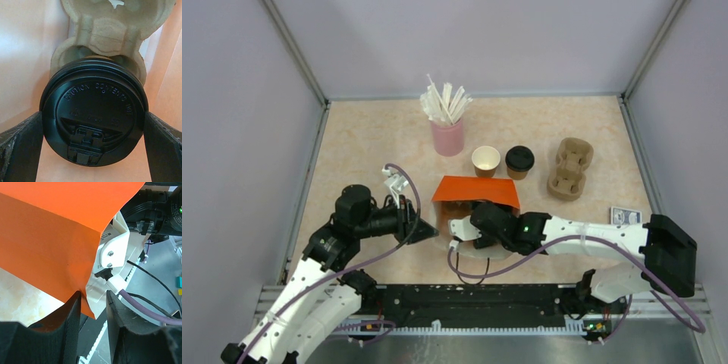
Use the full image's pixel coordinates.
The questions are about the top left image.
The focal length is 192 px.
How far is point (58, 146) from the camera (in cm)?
14.7
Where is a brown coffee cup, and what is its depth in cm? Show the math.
Location: (92, 110)
Endpoints: (82, 165), (103, 58)
Span in the image = √((103 − 82)² + (165 − 58)²) = 109 px
Physical span ≈ 8.5 cm
Distance = focal length × physical span ÷ span in the image = 192 × 8.5 ÷ 109 = 15.0 cm
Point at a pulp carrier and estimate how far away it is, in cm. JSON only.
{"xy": [110, 30], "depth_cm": 17.2}
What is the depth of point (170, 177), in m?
0.096
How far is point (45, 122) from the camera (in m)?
0.140
